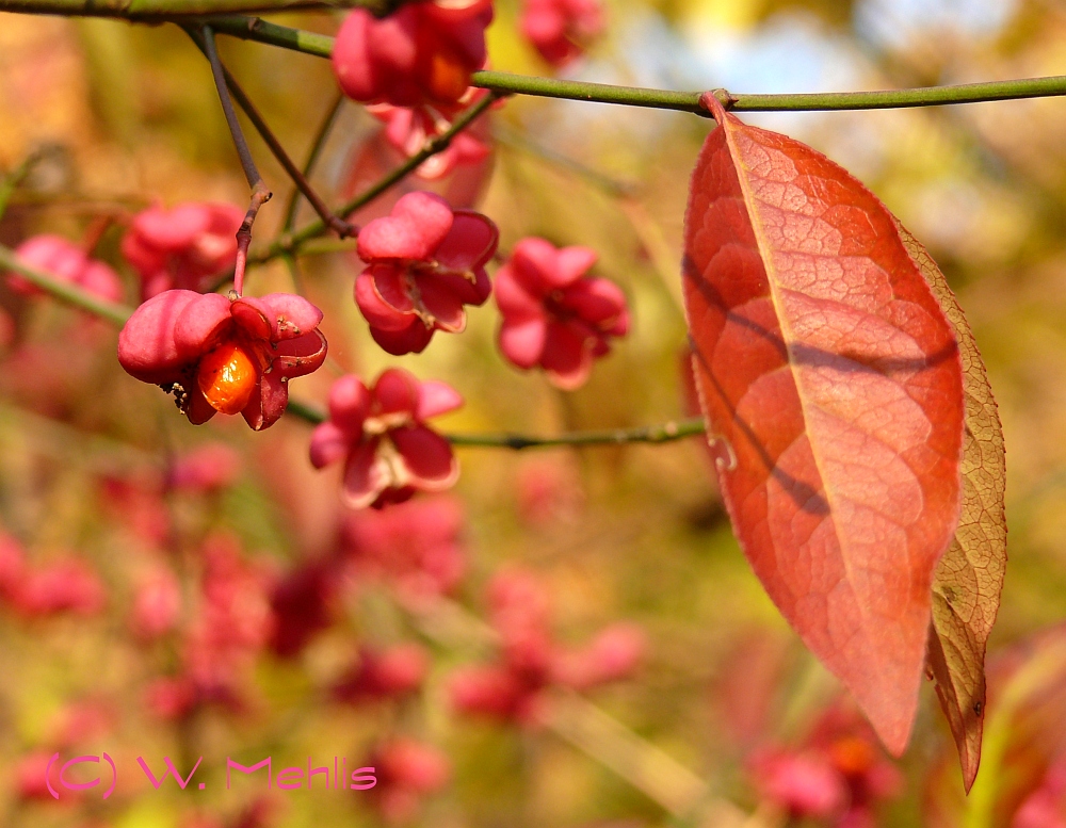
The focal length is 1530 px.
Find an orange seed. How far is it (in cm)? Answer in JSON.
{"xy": [227, 378], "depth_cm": 13.1}
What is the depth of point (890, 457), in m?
0.121
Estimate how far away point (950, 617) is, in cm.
12.8
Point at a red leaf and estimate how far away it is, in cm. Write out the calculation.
Pixel: (823, 405)
Endpoints: (711, 96), (903, 746)
Apparent size = √((903 − 711)² + (746 − 96)²) = 678 px
Physical size ≈ 5.5 cm
Distance = focal length × physical size ÷ apparent size = 1530 × 5.5 ÷ 678 = 12.4 cm
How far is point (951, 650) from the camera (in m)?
0.129
